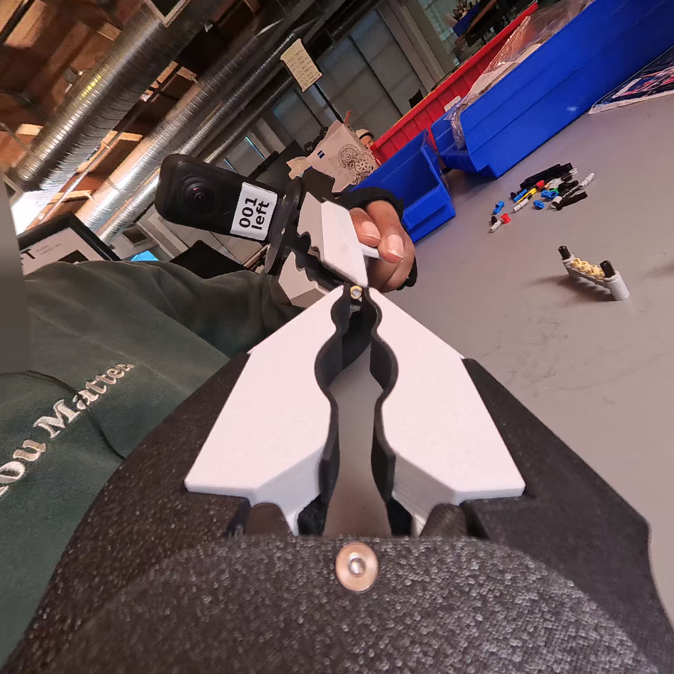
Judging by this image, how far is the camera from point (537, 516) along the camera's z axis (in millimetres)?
59

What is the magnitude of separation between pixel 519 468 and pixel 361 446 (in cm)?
19.2

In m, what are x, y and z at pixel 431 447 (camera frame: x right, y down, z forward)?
(0.020, 0.022, 0.071)

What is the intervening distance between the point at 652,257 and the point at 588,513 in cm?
20.2

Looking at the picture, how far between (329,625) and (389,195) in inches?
9.26

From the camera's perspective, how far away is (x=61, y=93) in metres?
3.650

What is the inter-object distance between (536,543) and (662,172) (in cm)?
31.0

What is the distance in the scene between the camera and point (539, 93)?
0.410 meters

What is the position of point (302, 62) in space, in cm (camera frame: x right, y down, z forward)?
(-27.8, -240.8, 298.1)

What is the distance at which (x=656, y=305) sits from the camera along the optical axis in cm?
16.3

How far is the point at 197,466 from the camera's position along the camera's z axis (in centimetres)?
7.0

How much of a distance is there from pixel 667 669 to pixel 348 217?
182 millimetres

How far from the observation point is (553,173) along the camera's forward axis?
1.121ft

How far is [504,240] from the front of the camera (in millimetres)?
323

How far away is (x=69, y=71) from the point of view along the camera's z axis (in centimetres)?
343.8

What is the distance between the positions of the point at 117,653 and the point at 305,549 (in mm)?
24

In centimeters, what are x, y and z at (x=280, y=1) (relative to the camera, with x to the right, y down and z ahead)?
(-68.1, -428.8, 432.0)

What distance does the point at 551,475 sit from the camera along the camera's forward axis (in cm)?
6.4
